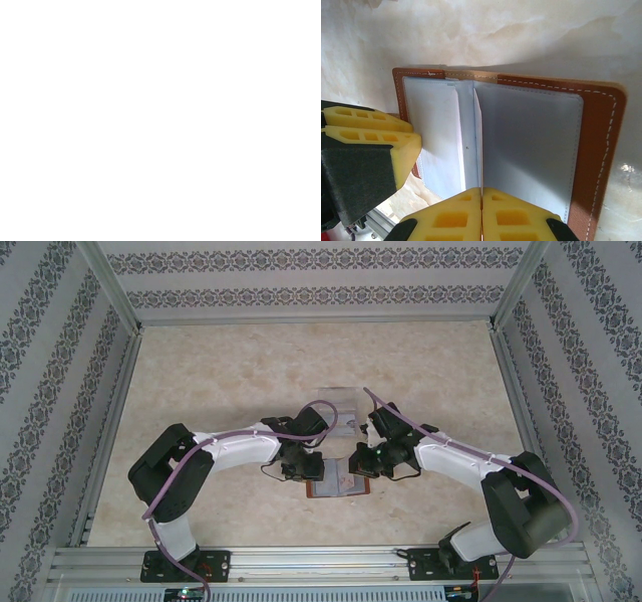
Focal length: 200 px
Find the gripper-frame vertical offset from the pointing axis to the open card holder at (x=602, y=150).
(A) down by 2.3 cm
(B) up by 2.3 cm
(B) up by 2.3 cm
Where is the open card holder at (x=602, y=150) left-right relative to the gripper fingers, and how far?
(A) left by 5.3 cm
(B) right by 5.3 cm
(B) right by 5.3 cm
